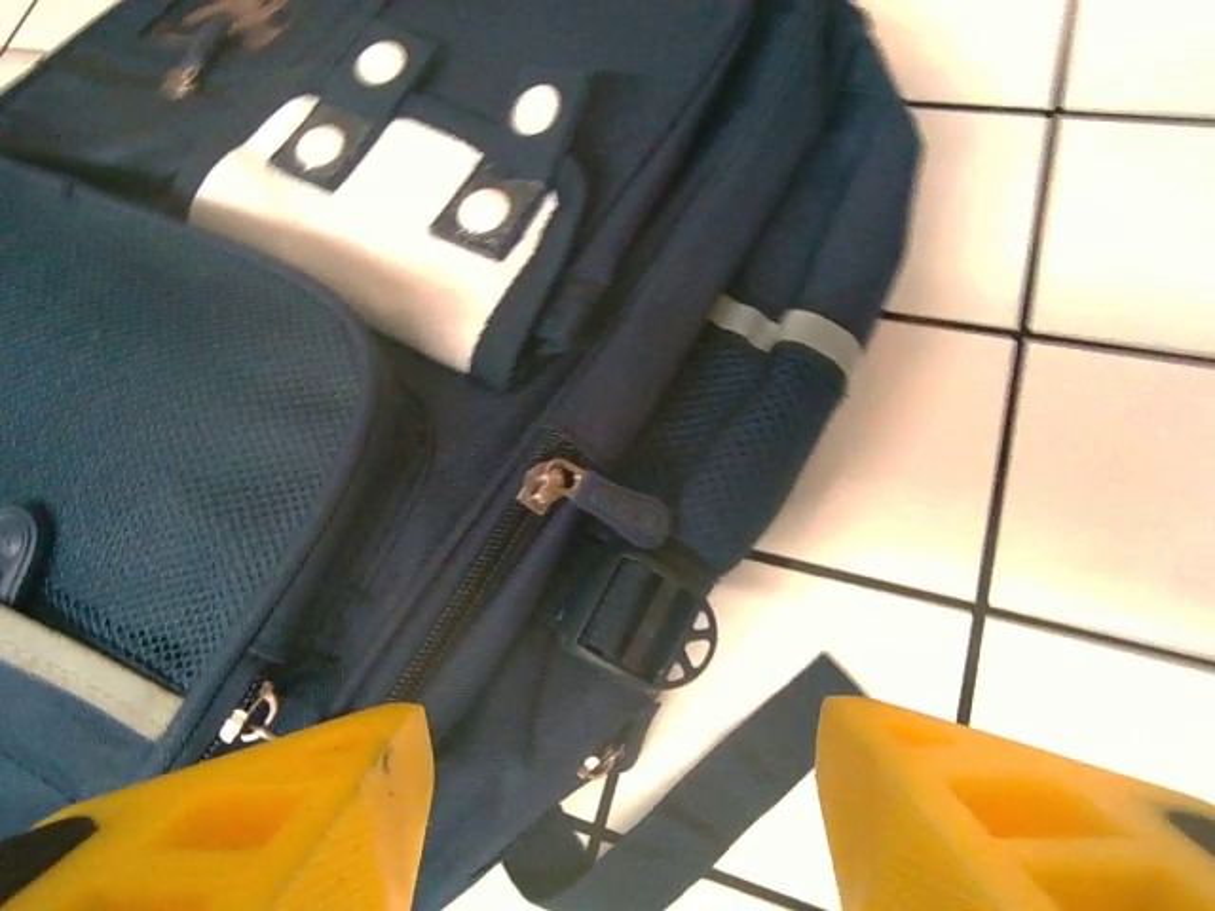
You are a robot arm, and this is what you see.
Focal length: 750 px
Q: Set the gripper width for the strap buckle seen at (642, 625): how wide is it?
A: The physical width of the strap buckle seen at (642, 625) comes out to 0.037 m.
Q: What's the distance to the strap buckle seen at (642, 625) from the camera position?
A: Seen from the camera, the strap buckle seen at (642, 625) lies at a depth of 0.194 m.
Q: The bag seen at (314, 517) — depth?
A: The estimated depth of the bag seen at (314, 517) from the camera is 0.161 m.
